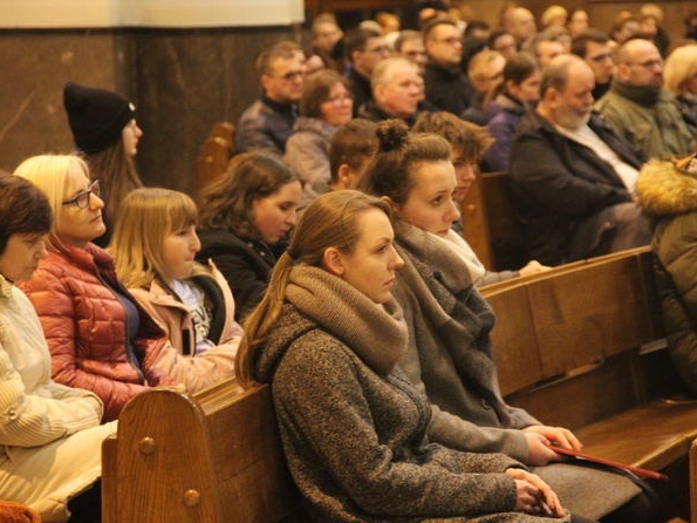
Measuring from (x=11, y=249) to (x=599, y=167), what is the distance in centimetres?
581

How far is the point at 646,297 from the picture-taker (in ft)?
23.9

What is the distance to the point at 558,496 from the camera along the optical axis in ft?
16.6

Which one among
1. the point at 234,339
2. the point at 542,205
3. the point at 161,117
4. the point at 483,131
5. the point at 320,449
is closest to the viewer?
the point at 320,449

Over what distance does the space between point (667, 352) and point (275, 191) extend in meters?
1.71

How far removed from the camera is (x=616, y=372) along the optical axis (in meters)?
7.24

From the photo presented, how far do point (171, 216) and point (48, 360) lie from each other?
1.26 metres

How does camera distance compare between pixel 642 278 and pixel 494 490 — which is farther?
pixel 642 278

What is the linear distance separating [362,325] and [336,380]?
0.68 feet

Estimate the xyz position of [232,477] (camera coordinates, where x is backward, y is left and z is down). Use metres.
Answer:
(-4.26, 0.26, 0.48)

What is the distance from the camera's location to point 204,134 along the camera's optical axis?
1431 cm

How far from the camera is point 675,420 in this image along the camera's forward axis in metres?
6.85

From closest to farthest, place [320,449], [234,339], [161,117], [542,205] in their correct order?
1. [320,449]
2. [234,339]
3. [542,205]
4. [161,117]

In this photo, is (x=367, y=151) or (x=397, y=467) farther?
(x=367, y=151)

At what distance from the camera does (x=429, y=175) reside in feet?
17.8

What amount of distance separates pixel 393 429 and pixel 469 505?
9.8 inches

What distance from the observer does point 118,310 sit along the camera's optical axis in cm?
561

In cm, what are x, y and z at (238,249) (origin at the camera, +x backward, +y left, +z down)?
(-704, 41, -5)

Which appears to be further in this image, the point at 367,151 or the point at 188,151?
the point at 188,151

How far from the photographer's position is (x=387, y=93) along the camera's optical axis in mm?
10843

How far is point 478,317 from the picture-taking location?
5424 millimetres

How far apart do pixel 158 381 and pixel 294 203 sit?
1.52 metres

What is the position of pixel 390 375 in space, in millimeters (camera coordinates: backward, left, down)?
(-4590, -101, 275)
